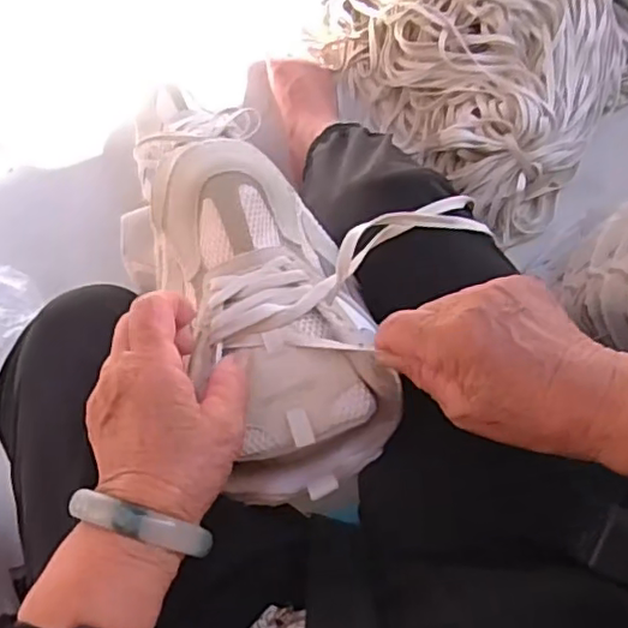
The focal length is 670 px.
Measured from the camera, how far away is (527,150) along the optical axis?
76.9cm

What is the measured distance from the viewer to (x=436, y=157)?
0.83 m

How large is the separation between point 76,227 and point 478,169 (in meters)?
0.52

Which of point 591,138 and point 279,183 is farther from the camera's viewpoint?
point 591,138

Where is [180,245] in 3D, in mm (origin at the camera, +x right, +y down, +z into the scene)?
(-83, -42, 418)

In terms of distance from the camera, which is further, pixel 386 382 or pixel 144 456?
pixel 386 382

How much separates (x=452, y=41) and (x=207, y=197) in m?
0.53

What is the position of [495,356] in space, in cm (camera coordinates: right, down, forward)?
(8.0, 1.8, 29.6)

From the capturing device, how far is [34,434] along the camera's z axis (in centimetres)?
40.7

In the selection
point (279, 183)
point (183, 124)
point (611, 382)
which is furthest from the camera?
point (183, 124)

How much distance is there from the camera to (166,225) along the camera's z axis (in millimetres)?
422

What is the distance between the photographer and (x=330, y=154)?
608 mm

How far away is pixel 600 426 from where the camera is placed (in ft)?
0.94

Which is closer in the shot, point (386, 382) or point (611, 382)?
point (611, 382)

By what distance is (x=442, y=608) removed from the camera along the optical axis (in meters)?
0.30

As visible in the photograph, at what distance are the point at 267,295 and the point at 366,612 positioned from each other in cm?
17.3

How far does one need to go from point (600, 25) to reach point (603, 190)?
200mm

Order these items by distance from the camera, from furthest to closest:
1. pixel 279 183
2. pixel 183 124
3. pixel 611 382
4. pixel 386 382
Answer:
1. pixel 183 124
2. pixel 279 183
3. pixel 386 382
4. pixel 611 382

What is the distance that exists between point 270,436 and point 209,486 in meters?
0.06

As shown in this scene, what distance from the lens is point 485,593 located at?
297mm

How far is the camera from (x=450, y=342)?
30.3 cm

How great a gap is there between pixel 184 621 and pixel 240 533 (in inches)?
2.28

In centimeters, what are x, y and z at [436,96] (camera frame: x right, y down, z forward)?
(14.8, -26.2, 81.8)
